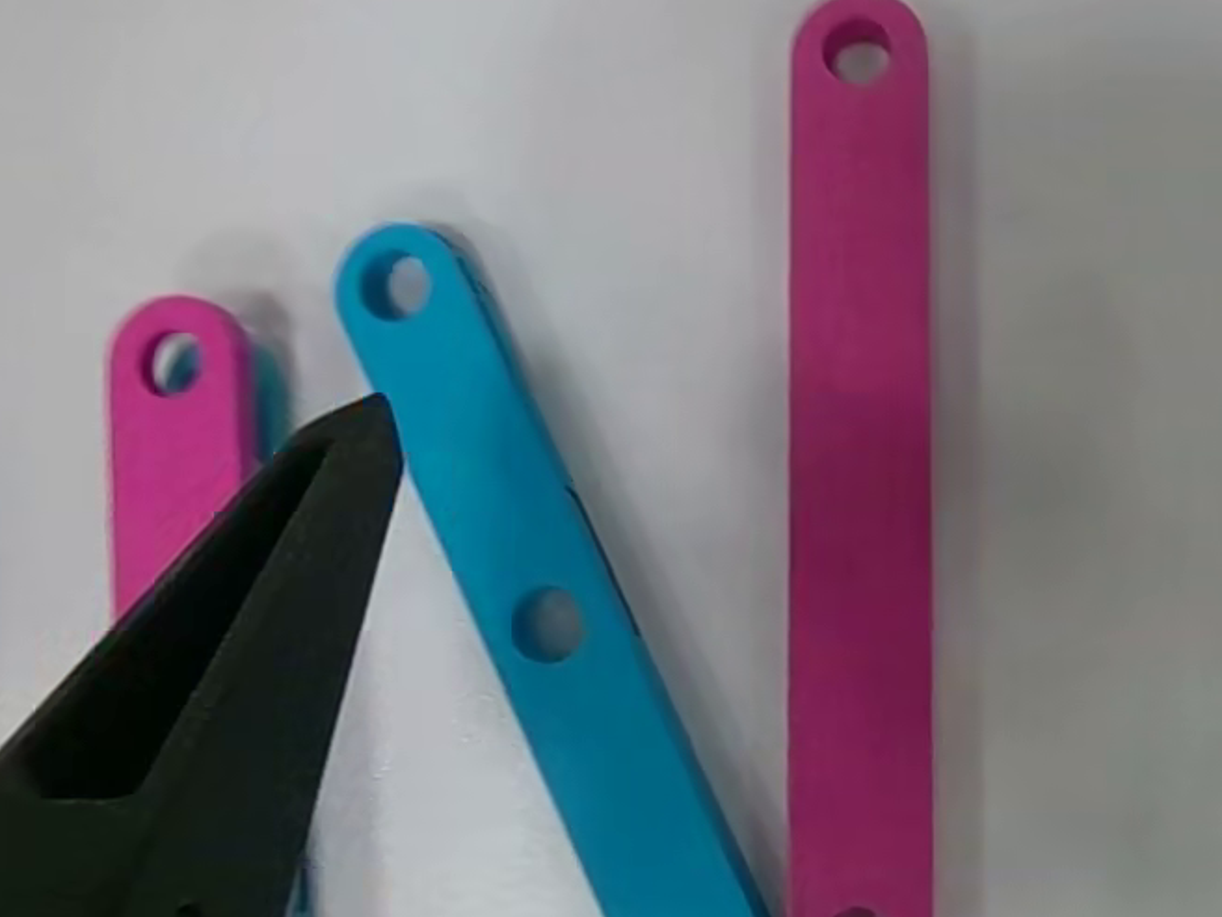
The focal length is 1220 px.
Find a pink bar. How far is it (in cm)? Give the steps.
Position in the image: (862, 119)
Opposite edges: (791, 502), (930, 502)
Span in pixels = 930 - 791 = 139 px
True span ≈ 1.7 cm
Distance = focal length × true span / span in pixels = 1220 × 1.7 / 139 = 14.9 cm
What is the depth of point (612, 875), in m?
0.151
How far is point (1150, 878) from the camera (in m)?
0.146
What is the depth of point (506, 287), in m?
0.169
